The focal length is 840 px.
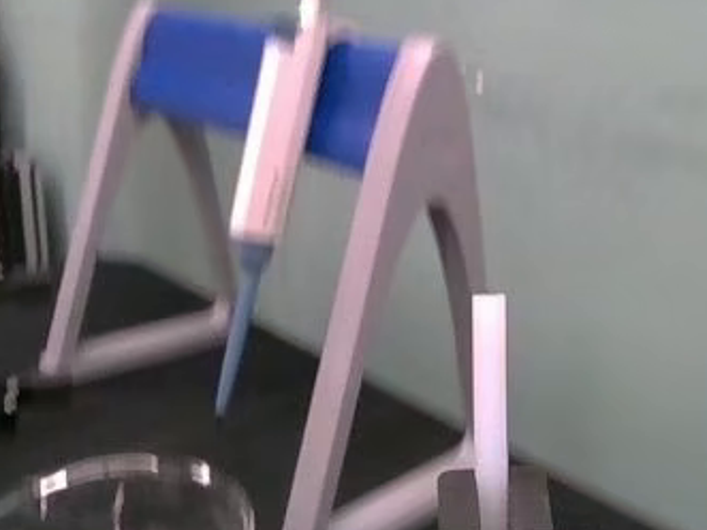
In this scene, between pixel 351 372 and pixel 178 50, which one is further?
pixel 178 50

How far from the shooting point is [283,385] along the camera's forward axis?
2.099ft

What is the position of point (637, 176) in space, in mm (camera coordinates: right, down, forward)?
(256, -80, 733)

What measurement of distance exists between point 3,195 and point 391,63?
3.211 ft

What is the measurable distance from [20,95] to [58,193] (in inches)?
8.83

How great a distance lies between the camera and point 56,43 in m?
1.552

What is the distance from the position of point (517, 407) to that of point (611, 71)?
1.227 feet

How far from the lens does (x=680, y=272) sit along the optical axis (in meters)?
0.724

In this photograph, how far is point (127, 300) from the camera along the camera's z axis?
2.590 ft

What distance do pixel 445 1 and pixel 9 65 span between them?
1176 mm

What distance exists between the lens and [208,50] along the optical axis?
0.542 meters

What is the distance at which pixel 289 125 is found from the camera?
0.442 meters

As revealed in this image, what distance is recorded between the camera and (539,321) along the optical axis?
2.810 feet

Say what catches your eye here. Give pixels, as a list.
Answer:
- rod [490,375]

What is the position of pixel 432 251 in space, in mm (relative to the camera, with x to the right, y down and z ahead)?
(89, -16, 936)

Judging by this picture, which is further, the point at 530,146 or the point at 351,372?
the point at 530,146

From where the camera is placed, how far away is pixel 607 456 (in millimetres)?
831

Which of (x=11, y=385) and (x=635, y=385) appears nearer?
(x=11, y=385)
